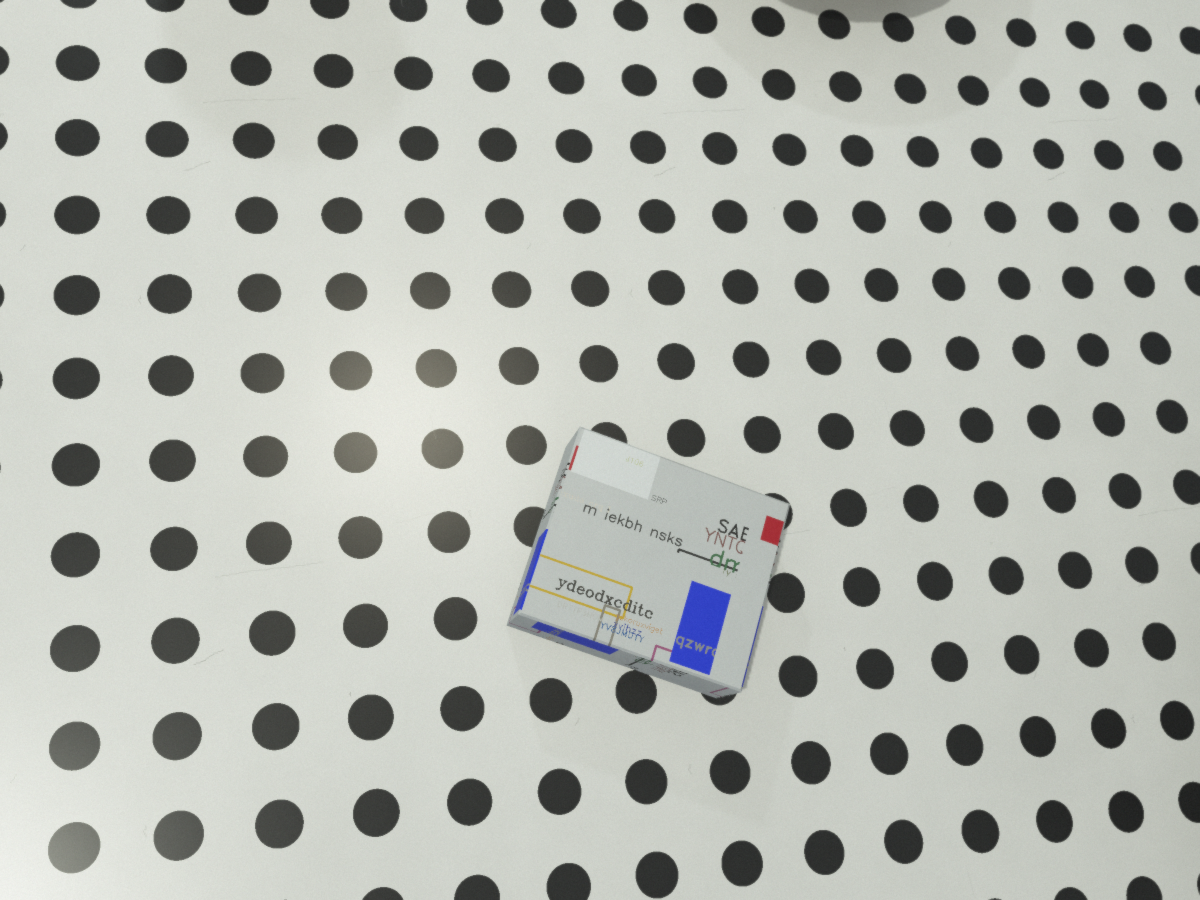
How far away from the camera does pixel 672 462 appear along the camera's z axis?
437 mm

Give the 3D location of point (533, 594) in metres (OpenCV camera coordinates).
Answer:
(-0.023, 0.049, 0.412)

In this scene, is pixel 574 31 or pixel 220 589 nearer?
pixel 220 589

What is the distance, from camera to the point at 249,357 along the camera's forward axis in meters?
0.44

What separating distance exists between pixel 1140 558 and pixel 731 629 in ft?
0.64

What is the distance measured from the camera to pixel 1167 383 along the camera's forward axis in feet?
1.74

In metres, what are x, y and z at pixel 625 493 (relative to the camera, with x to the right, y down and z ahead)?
(0.009, 0.016, 0.429)

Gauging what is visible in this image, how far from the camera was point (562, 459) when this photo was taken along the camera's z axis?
0.45m

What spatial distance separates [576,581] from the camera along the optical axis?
0.42 metres

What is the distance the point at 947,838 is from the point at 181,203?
37.4 centimetres

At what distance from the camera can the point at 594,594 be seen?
417 millimetres

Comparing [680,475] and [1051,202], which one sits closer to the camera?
[680,475]

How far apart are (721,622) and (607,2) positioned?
0.28m

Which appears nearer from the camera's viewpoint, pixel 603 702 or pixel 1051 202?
pixel 603 702

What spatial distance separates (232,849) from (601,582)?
0.15m

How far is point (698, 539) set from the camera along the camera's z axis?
431mm

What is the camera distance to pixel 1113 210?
0.55 meters

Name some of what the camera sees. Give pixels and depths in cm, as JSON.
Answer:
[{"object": "box", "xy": [651, 565], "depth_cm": 42.4}]
